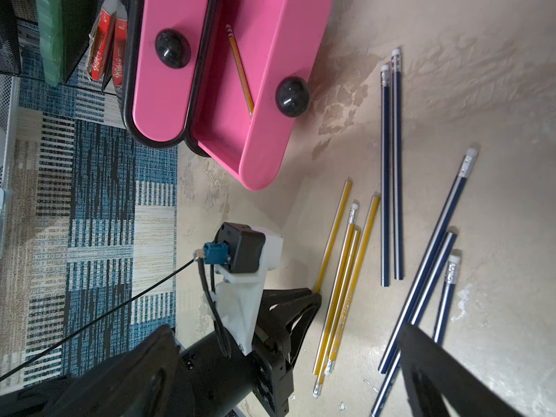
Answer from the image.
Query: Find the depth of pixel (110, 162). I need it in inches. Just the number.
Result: 27.5
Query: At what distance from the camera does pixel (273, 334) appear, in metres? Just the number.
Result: 0.195
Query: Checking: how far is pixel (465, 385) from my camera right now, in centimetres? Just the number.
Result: 6.3
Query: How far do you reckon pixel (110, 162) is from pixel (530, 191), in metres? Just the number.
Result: 0.860
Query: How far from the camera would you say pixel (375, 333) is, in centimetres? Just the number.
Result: 22.1
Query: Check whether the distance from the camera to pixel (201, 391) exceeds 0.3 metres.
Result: no
